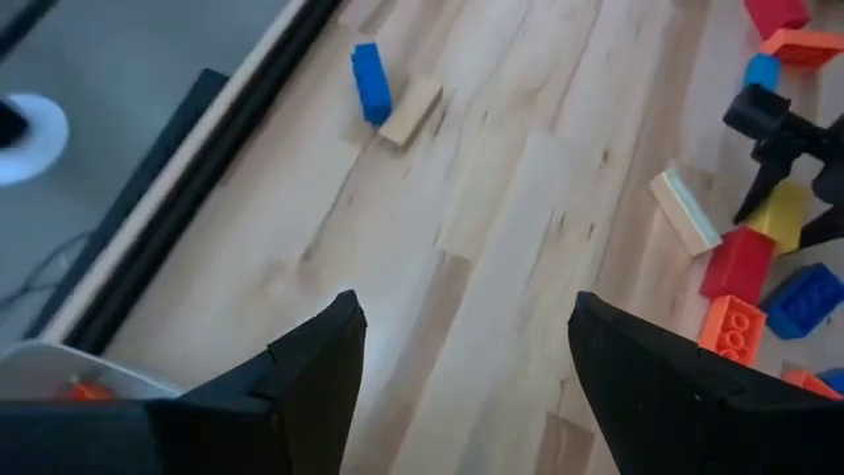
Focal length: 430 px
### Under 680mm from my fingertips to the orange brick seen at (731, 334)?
Yes

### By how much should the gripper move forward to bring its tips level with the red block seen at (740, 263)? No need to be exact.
217mm

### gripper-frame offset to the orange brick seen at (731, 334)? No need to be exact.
226mm right, then 125mm down, then 189mm forward

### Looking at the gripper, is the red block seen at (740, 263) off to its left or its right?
Right

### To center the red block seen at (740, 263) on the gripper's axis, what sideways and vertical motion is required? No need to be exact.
241mm right, then 77mm down

